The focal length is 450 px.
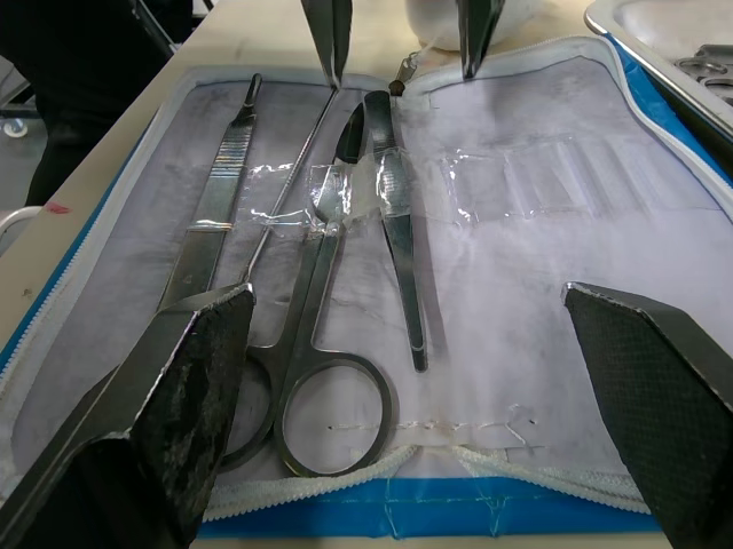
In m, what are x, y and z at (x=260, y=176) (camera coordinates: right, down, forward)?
(-0.033, -0.029, 0.138)

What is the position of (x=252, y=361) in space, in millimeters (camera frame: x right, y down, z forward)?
(-25, 20, 97)

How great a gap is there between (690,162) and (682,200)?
1.5cm

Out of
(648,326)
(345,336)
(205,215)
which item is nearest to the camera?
(648,326)

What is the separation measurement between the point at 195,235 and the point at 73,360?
1.68 inches

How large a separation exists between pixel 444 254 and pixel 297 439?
5.6cm

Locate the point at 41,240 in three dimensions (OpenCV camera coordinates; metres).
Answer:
(-0.095, -0.008, 0.129)

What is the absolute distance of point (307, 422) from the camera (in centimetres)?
8.6

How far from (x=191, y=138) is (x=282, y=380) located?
0.331ft

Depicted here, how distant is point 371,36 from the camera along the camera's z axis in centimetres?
22.5

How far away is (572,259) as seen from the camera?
4.22 inches

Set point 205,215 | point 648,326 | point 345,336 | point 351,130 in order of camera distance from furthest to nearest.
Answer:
point 351,130
point 205,215
point 345,336
point 648,326

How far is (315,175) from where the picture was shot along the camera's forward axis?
13.6cm

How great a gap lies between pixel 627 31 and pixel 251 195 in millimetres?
179

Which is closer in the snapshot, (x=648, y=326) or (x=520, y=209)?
(x=648, y=326)

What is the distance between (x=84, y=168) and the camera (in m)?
0.154

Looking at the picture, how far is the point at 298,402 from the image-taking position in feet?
0.291

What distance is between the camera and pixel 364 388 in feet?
0.295

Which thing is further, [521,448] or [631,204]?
[631,204]

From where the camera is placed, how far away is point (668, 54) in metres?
0.192

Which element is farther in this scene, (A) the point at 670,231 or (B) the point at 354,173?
(B) the point at 354,173

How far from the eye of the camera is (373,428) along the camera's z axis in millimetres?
84

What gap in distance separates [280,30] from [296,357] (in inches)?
8.33
